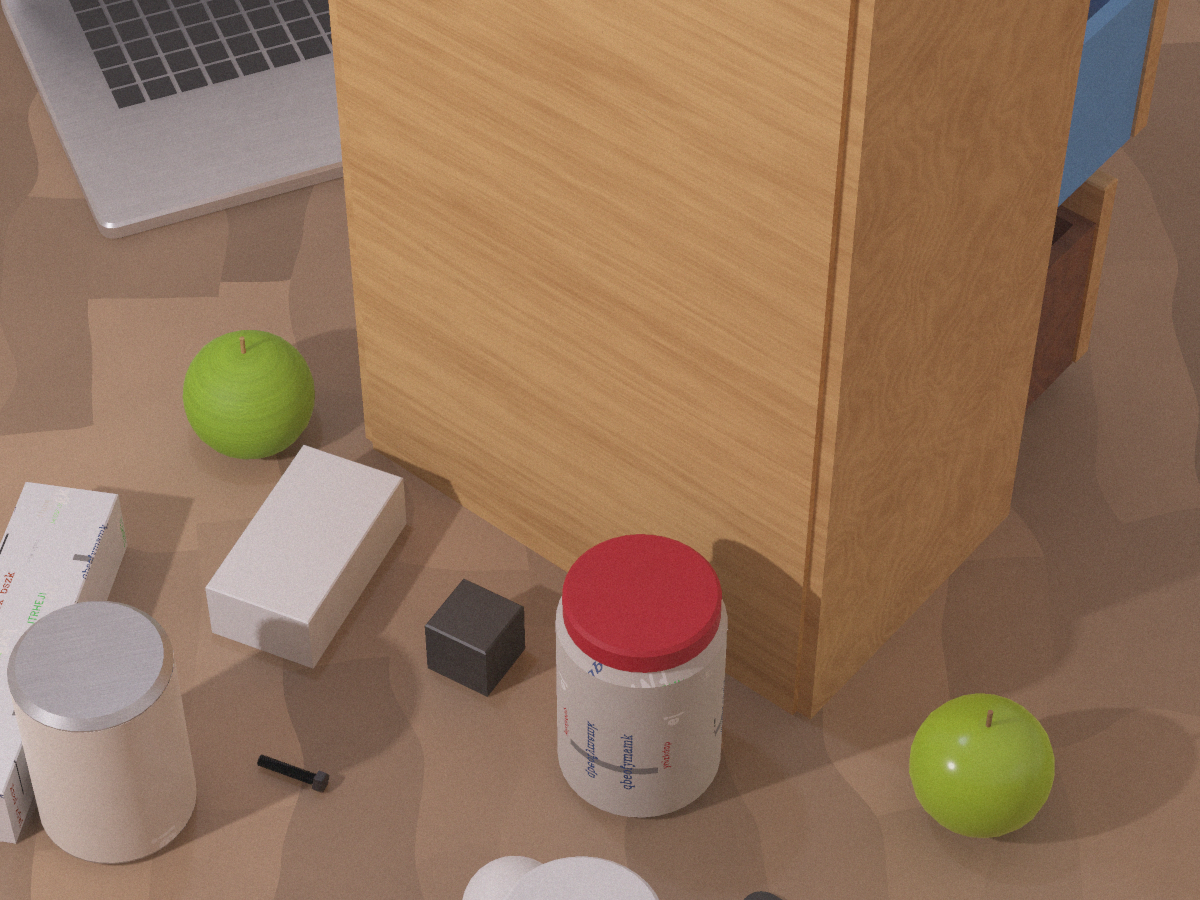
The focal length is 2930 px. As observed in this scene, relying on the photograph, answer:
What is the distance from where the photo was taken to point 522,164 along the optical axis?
4.267 feet

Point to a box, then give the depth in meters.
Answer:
(307, 556), 1.444 meters

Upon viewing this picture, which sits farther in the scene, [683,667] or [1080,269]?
[1080,269]

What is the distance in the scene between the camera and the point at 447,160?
1338 millimetres

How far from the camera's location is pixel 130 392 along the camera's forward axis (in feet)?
5.149

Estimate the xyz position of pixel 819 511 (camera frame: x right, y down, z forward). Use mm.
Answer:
(98, 28, 1314)

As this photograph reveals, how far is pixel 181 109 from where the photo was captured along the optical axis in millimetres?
1705

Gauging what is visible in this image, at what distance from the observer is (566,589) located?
1.316 meters

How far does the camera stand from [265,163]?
5.492 feet

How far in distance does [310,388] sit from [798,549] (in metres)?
0.310

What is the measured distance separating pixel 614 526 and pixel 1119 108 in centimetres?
32.0

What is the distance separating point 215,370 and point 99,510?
96mm

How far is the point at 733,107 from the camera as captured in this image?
1.181m

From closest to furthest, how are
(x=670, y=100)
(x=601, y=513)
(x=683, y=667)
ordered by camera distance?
(x=670, y=100) < (x=683, y=667) < (x=601, y=513)

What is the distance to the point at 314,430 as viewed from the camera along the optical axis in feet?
5.088

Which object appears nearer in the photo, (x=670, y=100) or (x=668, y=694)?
(x=670, y=100)

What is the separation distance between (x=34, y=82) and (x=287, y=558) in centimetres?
43.7

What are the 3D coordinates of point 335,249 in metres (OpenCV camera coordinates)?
(-0.148, -0.112, 1.644)

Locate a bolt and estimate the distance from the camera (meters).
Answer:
(295, 772), 1.393 meters
